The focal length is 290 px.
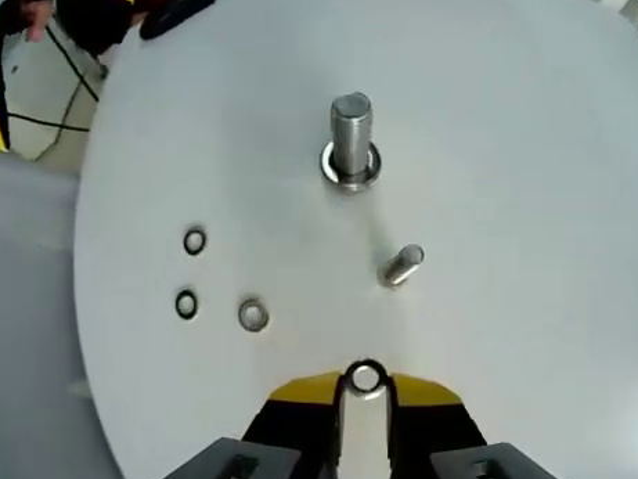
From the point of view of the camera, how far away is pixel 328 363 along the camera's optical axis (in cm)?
15.9

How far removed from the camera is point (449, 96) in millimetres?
198

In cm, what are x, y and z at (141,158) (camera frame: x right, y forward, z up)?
(-15.6, 21.6, 7.0)

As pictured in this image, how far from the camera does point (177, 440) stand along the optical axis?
6.03 inches

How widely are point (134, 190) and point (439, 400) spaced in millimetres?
250

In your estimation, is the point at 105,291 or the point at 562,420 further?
the point at 105,291

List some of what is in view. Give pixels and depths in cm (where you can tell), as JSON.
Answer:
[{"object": "large bolt", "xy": [353, 139], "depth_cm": 13.3}, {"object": "table", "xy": [566, 188], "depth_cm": 16.7}, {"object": "small bolt", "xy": [403, 266]}, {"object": "washer", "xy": [367, 366]}]

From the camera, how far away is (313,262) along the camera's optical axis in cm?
17.5

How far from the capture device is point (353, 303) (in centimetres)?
16.6

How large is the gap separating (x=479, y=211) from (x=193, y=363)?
8.37 inches

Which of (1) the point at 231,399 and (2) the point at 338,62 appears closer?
(1) the point at 231,399

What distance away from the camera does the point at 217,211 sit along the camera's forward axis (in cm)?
19.2

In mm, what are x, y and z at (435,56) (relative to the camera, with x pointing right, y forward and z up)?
(99, 212, 168)

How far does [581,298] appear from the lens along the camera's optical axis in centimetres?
14.5

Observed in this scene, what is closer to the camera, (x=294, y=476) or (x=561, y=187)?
(x=294, y=476)

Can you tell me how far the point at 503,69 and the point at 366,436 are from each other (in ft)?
1.055

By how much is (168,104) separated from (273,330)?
22.3 cm

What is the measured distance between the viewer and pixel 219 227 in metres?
0.189
